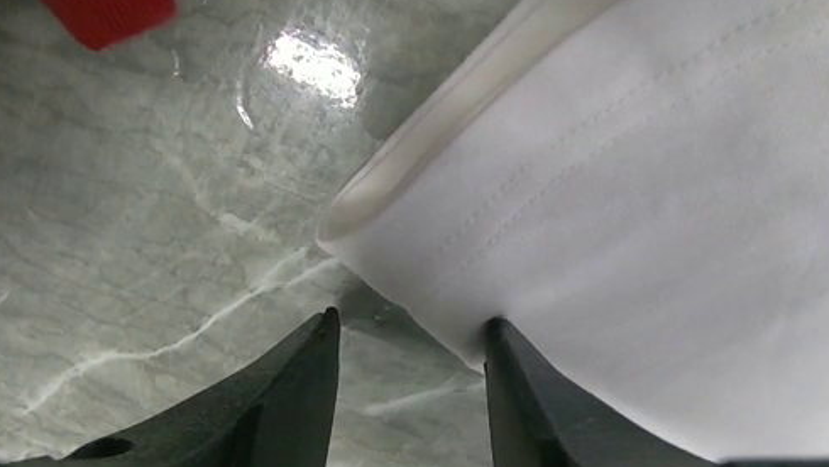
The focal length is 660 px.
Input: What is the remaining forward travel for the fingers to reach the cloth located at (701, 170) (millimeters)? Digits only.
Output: 10
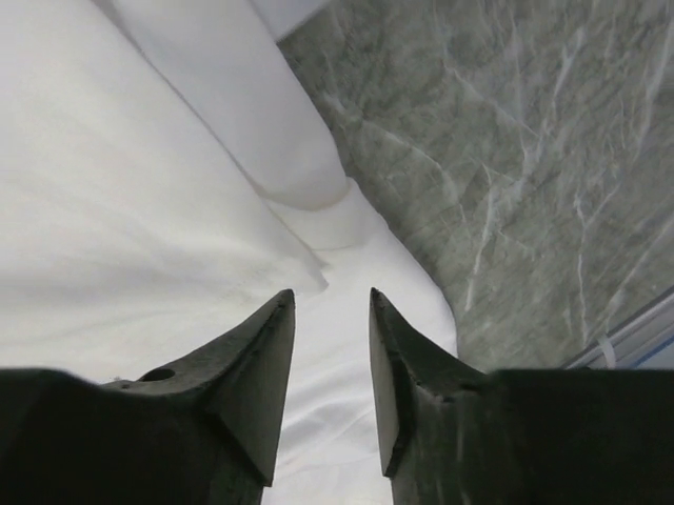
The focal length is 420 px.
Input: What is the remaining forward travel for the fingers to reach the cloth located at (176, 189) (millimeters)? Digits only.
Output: 33
